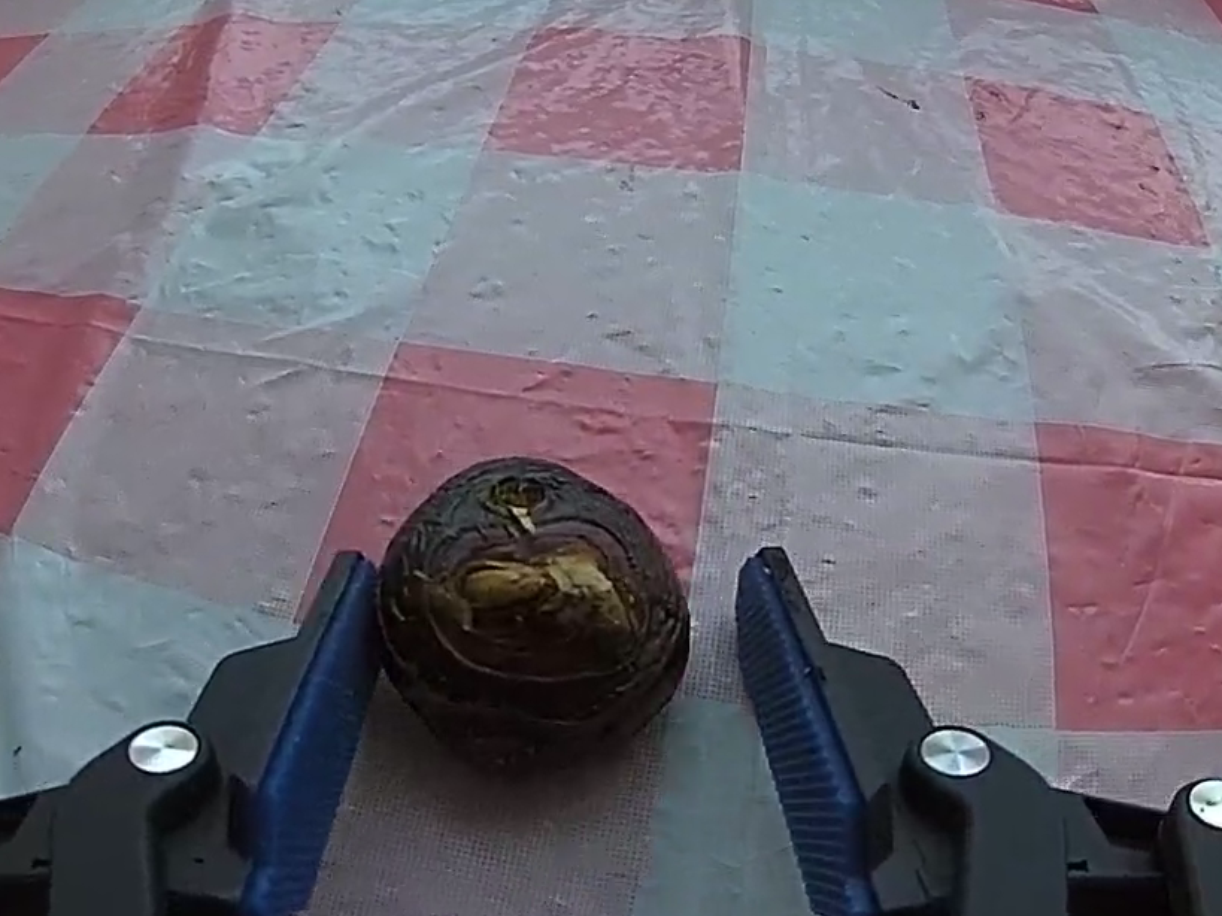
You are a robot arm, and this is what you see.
The red-and-white checked plastic sheet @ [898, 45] lies at roughly 224 mm from the camera.
The real width of the dark brown fruit is roughly 40 mm.
